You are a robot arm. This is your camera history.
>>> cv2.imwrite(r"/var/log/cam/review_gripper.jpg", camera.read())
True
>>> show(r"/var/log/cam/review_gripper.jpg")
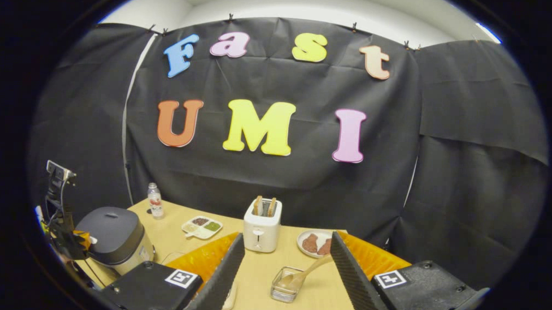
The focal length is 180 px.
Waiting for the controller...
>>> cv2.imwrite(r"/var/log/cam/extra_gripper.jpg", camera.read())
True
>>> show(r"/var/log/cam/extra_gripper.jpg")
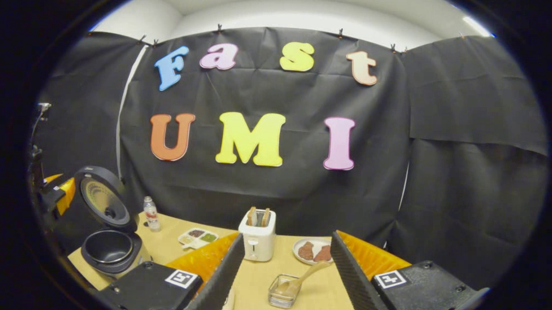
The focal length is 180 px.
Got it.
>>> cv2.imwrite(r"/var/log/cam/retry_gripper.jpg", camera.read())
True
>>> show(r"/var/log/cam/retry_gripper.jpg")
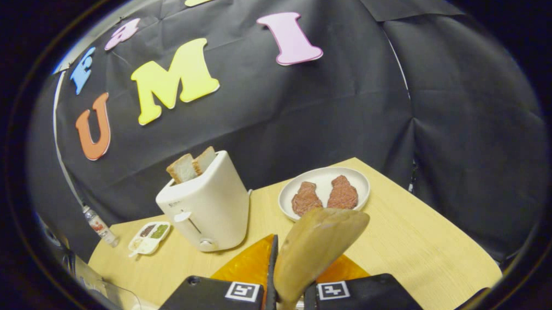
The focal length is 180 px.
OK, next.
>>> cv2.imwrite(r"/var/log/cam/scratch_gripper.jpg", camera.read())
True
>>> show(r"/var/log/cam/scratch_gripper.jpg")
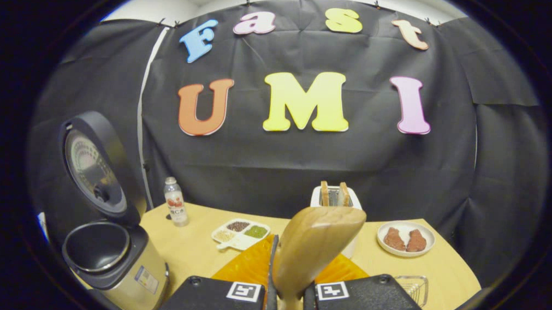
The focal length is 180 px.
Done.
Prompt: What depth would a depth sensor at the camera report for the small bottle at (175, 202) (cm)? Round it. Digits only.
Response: 50

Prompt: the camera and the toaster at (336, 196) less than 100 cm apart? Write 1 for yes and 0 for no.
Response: 1

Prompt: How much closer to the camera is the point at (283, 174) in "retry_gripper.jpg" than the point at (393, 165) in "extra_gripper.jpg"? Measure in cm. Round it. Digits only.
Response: 24

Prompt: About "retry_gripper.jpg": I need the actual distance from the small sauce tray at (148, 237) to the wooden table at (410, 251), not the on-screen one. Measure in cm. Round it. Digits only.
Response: 62

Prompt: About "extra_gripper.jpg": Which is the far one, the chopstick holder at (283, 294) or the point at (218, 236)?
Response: point at (218, 236)

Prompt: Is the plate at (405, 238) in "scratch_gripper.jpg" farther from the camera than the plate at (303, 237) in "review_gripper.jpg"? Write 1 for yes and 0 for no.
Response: 0

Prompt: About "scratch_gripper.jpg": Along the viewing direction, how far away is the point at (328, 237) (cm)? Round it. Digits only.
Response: 6

